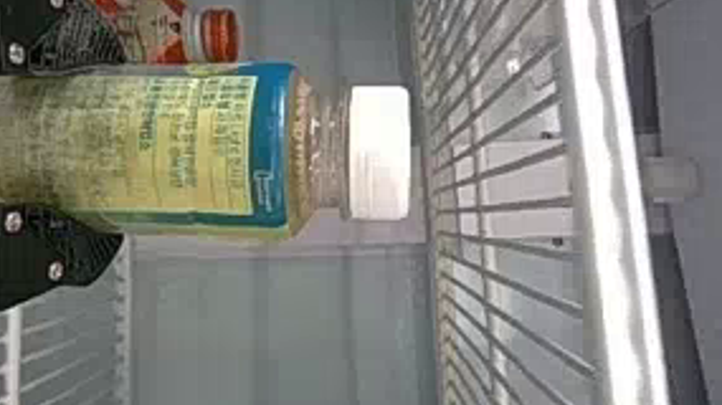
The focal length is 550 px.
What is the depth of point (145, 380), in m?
0.500
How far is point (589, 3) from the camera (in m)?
0.154
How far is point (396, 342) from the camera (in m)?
0.485
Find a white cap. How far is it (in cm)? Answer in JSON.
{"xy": [378, 150], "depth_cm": 15.4}
